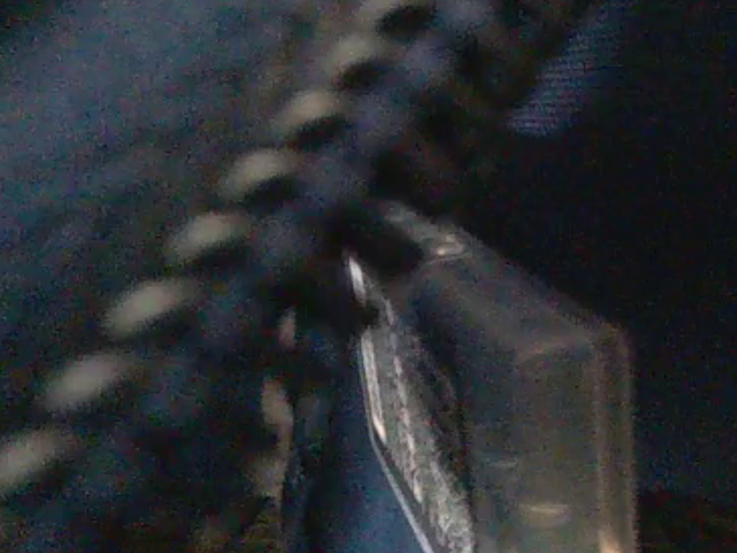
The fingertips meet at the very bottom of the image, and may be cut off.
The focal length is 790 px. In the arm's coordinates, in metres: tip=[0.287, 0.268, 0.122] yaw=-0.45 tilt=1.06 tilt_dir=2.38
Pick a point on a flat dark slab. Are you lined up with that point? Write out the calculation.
Flat dark slab: pixel (495, 471)
Spot straight below the gripper: (488, 538)
Offset right in the picture: about 0.003 m
Offset up in the picture: about 0.010 m
Picture right, in the arm's axes = (cos(yaw), sin(yaw)) = (cos(-0.45), sin(-0.45)) = (0.900, -0.435)
Picture up, in the arm's axes = (-sin(yaw), cos(yaw)) = (0.435, 0.900)
Move = offset right * picture right + offset up * picture up = 0.003 * (0.900, -0.435) + 0.010 * (0.435, 0.900) = (0.007, 0.008) m
New position = tip + move = (0.287, 0.268) + (0.007, 0.008) = (0.294, 0.276) m
Distance to move = sqrt(0.007^2 + 0.008^2) = 0.011 m
Lined up (within 0.02 m)? 0.011 < 0.02, so yes
